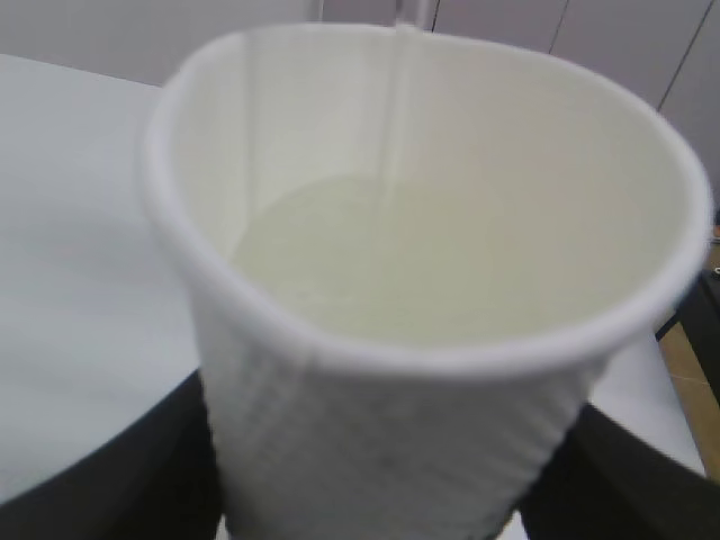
Find the depth of the point at <179, 523>.
(a) 5 inches (b) 7 inches (c) 3 inches (d) 11 inches
c
Calculate the distance from the point at <63, 146> to the point at <179, 523>.
(a) 31 inches (b) 14 inches
b
Which lies at a shorter distance from the camera: the point at <664, 44> or the point at <20, 417>?
(a) the point at <664, 44> (b) the point at <20, 417>
b
How far away does the point at <63, 146> sit from the point where this was shot?
(a) 25 inches (b) 15 inches
b
